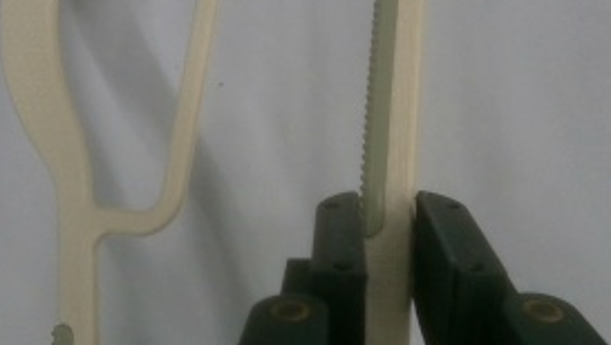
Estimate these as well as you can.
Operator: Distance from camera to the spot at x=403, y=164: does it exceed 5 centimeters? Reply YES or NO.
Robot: YES
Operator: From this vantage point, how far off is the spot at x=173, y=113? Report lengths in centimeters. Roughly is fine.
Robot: 17 centimeters
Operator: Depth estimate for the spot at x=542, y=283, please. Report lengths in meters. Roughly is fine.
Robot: 0.16 meters
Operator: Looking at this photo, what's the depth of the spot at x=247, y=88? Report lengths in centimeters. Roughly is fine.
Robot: 17 centimeters
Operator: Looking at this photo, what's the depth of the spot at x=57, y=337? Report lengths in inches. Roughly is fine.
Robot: 7 inches
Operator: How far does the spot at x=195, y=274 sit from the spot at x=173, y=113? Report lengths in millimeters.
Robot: 56 millimeters
